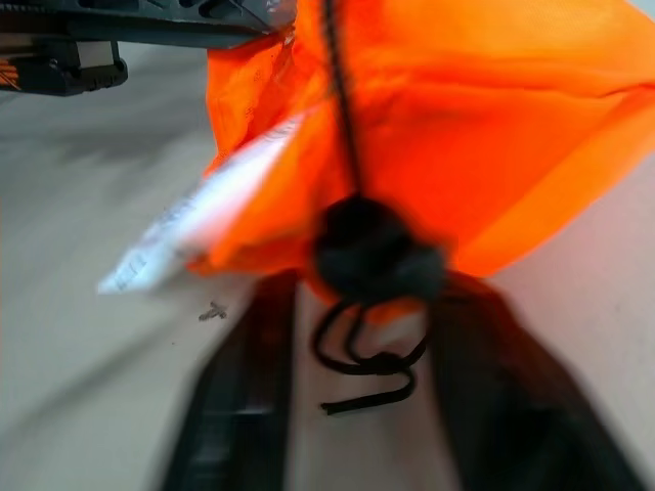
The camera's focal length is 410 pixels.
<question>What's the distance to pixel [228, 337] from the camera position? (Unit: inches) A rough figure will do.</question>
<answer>3 inches</answer>
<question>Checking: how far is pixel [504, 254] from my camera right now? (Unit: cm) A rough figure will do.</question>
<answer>10 centimetres</answer>
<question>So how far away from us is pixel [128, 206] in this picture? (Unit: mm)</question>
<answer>157 millimetres</answer>
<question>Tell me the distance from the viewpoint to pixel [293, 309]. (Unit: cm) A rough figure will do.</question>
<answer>7 centimetres</answer>
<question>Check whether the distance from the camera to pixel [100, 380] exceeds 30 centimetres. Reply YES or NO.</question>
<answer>NO</answer>
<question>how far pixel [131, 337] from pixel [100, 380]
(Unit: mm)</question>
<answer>14 millimetres</answer>
